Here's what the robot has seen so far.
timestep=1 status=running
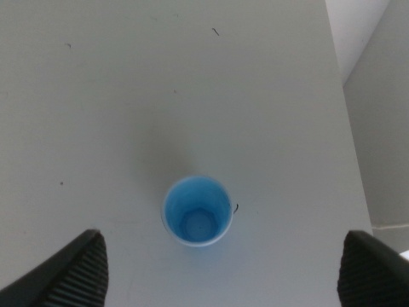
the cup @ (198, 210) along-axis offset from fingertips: 0.30 m
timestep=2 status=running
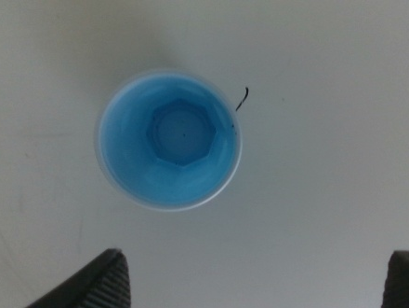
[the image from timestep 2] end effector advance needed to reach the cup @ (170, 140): 0.18 m
